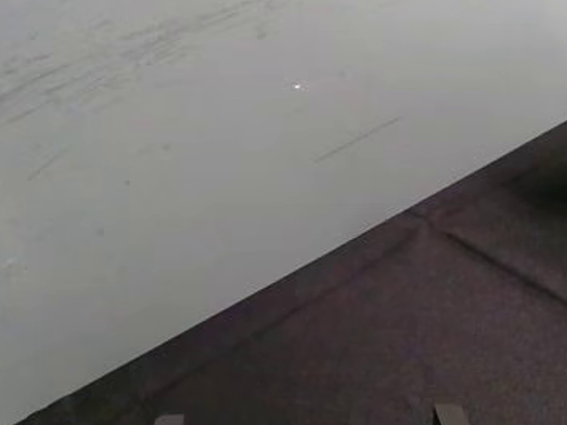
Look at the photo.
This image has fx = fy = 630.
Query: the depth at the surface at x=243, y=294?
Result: approximately 76.0 cm
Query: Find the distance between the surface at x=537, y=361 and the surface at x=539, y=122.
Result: approximately 58.2 cm
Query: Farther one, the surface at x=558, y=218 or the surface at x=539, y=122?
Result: the surface at x=539, y=122
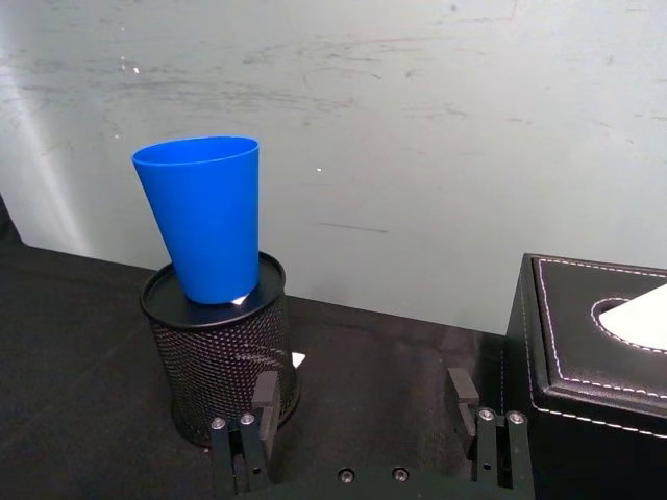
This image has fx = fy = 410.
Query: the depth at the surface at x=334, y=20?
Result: approximately 52.1 cm
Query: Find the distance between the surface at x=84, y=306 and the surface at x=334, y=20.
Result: approximately 44.3 cm
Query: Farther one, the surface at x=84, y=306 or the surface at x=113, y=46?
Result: the surface at x=113, y=46
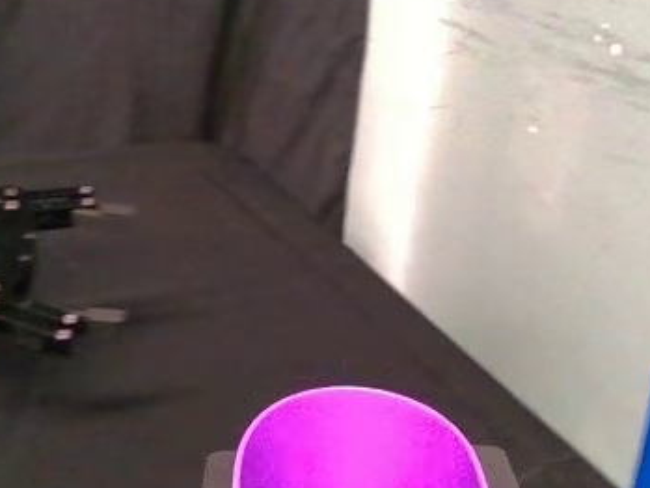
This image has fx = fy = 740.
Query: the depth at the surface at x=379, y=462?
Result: approximately 17.2 cm
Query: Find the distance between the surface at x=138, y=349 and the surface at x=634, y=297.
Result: approximately 50.2 cm
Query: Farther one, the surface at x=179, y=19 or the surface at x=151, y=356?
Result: the surface at x=179, y=19
